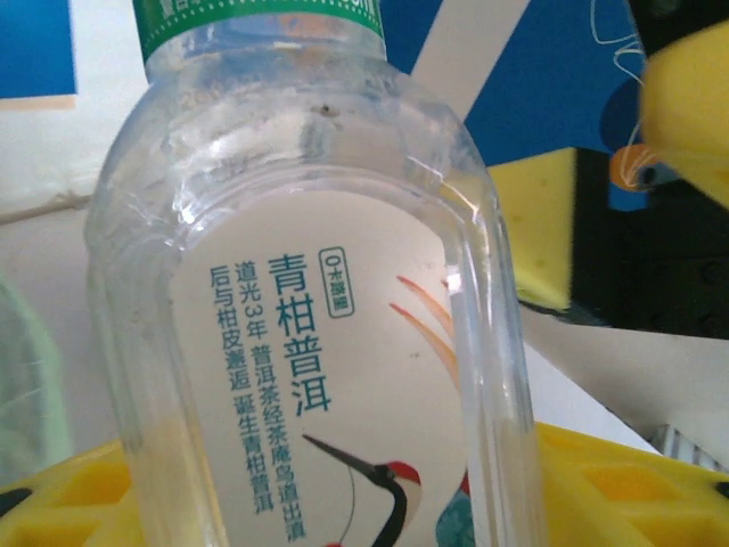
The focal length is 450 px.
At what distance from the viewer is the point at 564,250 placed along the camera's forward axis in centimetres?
15.2

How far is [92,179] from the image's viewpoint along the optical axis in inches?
21.62

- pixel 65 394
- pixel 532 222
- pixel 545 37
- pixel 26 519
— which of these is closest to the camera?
pixel 26 519

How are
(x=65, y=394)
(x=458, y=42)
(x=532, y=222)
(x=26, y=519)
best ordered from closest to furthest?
(x=26, y=519), (x=532, y=222), (x=65, y=394), (x=458, y=42)

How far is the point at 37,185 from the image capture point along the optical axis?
0.50 meters

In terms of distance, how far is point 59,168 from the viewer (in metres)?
0.51

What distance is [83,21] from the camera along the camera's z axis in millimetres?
432

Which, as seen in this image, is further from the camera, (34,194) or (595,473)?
(34,194)

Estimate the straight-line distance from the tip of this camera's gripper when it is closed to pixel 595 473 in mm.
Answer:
42

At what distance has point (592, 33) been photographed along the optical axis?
1.740ft

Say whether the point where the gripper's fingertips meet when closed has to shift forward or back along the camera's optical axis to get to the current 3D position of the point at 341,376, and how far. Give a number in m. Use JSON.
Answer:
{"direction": "back", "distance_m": 0.036}

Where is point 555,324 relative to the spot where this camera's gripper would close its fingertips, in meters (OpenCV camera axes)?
(0.292, 0.044, 0.596)

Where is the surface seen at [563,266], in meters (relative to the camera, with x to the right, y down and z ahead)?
(0.067, -0.002, 0.152)

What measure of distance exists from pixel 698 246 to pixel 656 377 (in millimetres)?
600

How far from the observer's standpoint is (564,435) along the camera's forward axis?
8.0 cm

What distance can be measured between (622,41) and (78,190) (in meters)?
0.67

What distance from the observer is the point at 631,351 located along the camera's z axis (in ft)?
2.08

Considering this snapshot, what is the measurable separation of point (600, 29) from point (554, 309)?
20.40 inches

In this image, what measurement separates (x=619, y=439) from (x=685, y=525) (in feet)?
2.06

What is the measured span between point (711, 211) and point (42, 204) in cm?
61.9

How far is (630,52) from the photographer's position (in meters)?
0.52

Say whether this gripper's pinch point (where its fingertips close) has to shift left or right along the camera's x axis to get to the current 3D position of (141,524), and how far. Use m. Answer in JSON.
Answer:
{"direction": "left", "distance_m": 0.030}

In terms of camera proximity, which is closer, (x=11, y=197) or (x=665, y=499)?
(x=665, y=499)

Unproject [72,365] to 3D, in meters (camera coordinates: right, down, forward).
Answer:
(-0.265, 0.083, 0.401)

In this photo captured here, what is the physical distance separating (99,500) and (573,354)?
72.6cm

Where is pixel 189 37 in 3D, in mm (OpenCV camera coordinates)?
(-30, -40, 76)
